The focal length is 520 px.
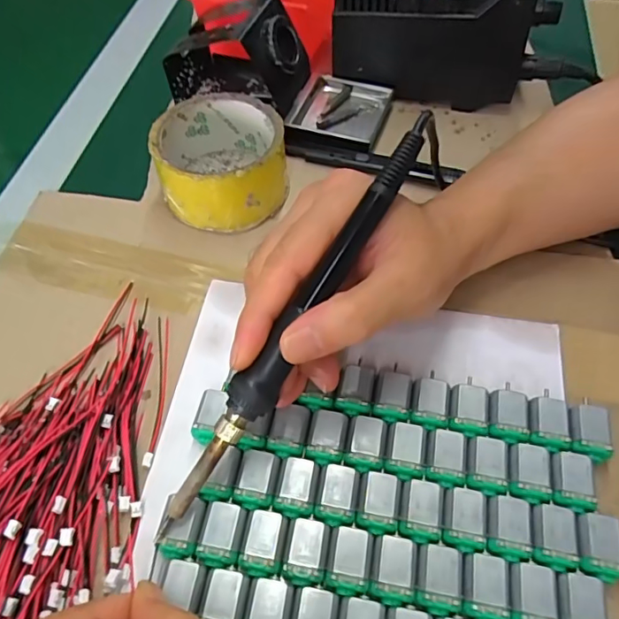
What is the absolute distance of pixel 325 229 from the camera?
23.1 centimetres

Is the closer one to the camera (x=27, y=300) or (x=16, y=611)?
(x=16, y=611)

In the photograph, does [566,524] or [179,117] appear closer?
[566,524]

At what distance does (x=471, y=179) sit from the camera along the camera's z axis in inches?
11.94

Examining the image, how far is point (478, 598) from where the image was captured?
216mm

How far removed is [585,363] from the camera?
29.6 cm

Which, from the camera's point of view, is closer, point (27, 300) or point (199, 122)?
point (27, 300)

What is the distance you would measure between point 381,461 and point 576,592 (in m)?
0.095

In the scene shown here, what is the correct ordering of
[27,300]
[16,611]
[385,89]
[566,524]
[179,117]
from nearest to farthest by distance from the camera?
[16,611] < [566,524] < [27,300] < [179,117] < [385,89]

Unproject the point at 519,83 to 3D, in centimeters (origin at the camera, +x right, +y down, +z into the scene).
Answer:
(15.9, -17.2, 40.6)

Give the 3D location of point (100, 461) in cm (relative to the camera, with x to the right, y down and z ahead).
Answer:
(-10.3, 7.5, 25.3)

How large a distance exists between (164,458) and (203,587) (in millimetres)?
65

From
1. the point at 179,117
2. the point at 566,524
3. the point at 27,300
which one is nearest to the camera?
the point at 566,524

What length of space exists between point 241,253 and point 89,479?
16.4 centimetres

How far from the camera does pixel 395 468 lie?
24.8 cm

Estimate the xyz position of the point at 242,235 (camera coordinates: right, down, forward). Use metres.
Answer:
(-0.045, -0.049, 0.347)

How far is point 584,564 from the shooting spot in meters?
0.224

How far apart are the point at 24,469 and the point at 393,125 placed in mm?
352

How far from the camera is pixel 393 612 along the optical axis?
0.703ft

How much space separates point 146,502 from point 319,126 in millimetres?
289

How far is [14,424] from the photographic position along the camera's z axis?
0.269m

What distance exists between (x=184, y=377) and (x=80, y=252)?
0.396 ft

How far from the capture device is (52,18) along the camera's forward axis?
0.780 m
